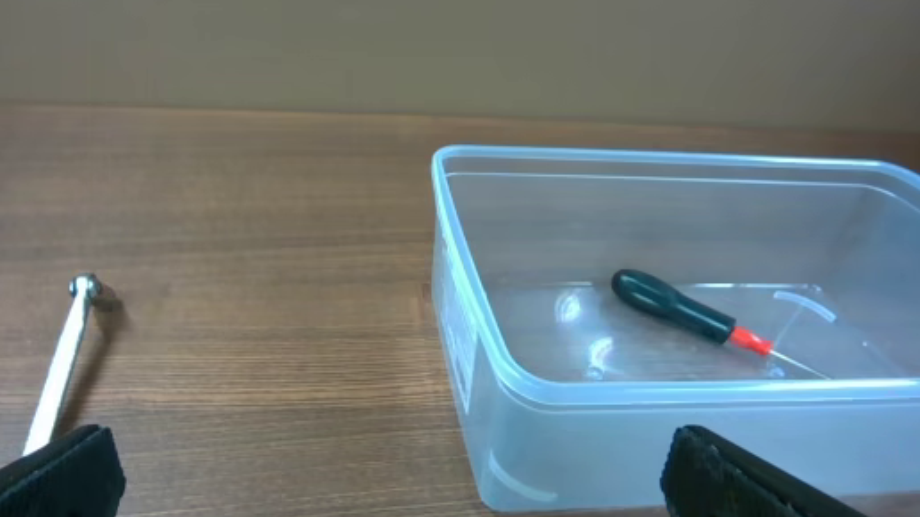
required lateral move for the container seen at (x=813, y=245) - right
the screwdriver seen at (x=642, y=291) along-axis offset from the gripper tips - 25.2 centimetres
L/R of the screwdriver seen at (x=642, y=291) w.r.t. gripper - right
remaining fingertip advance to the container seen at (x=813, y=245) - 28.4 centimetres
